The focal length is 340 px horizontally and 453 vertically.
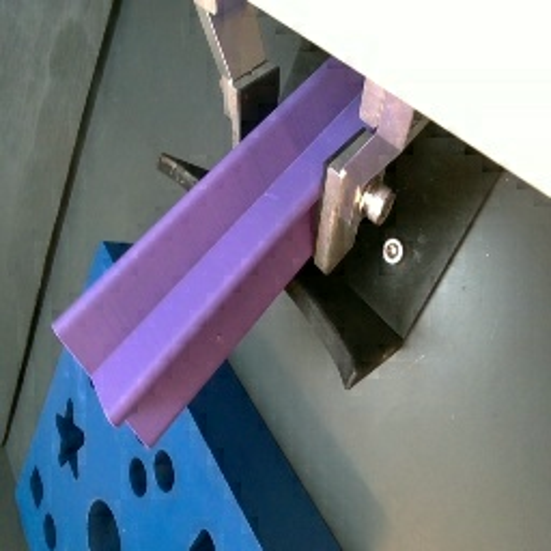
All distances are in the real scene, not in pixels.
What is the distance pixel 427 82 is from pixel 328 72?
80 mm

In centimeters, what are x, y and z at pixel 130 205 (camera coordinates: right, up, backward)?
(-12.4, 4.9, -30.0)

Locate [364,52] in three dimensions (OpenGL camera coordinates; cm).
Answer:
(2.2, 3.8, -7.5)

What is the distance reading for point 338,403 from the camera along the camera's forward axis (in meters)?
0.191

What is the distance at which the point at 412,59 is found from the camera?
0.069 meters

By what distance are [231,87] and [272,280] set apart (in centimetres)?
6.3

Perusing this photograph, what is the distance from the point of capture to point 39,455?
0.289 m

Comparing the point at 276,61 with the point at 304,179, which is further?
the point at 276,61

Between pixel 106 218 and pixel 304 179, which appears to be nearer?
pixel 304 179

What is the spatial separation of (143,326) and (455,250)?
139 mm

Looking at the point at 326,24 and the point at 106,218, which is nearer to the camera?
the point at 326,24

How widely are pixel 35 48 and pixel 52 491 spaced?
294mm

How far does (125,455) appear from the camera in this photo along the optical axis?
0.722 ft

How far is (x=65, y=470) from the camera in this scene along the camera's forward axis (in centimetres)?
26.3

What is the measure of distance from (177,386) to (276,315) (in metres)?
0.106

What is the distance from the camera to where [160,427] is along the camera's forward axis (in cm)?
11.4

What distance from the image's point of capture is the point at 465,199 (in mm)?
151

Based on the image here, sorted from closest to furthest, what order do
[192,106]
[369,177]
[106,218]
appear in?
[369,177] → [192,106] → [106,218]

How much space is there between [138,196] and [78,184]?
0.105 m

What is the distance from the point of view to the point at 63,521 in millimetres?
265

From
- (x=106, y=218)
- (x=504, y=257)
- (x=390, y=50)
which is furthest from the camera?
(x=106, y=218)

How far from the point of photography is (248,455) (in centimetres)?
19.3

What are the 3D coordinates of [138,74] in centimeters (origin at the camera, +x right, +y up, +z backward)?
(-11.4, 13.5, -29.4)
